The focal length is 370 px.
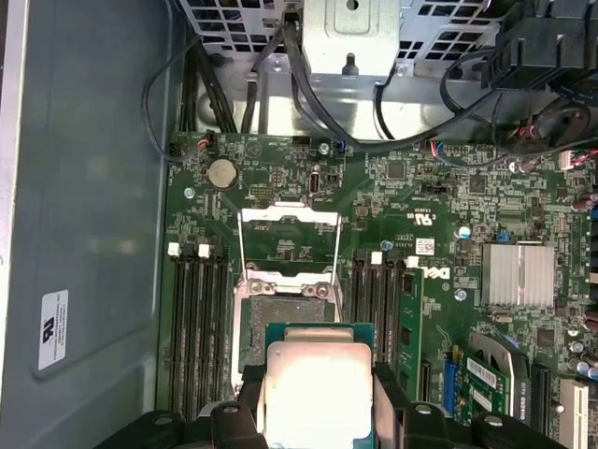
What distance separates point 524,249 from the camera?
0.246 meters

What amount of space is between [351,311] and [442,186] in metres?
0.107

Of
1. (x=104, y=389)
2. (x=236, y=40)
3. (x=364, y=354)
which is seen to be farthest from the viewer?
(x=236, y=40)

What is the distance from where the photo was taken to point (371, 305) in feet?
0.840

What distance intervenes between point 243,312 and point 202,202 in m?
0.083

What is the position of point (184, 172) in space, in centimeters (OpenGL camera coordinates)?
(-8.1, 4.0, -26.6)

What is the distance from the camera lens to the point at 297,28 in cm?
20.4

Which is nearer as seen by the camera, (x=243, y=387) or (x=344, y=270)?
(x=243, y=387)

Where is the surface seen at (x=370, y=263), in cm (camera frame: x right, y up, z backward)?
(5.0, -2.4, -25.1)

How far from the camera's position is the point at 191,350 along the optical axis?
0.259m

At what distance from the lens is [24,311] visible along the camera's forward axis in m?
0.137

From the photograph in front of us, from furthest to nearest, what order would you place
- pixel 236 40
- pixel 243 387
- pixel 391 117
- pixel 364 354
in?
pixel 391 117 → pixel 236 40 → pixel 364 354 → pixel 243 387

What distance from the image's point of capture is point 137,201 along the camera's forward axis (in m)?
0.227

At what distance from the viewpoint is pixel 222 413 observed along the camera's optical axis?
0.104 metres

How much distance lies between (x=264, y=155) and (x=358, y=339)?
0.508 ft

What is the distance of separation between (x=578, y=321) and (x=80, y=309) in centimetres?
31.2

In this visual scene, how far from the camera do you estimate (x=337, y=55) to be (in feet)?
0.603

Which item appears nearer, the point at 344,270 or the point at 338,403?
the point at 338,403

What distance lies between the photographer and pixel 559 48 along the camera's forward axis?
7.43 inches

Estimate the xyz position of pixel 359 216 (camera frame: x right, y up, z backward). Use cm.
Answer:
(4.4, 0.8, -26.3)

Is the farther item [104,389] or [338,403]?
[104,389]

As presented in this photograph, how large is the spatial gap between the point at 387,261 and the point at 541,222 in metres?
0.117
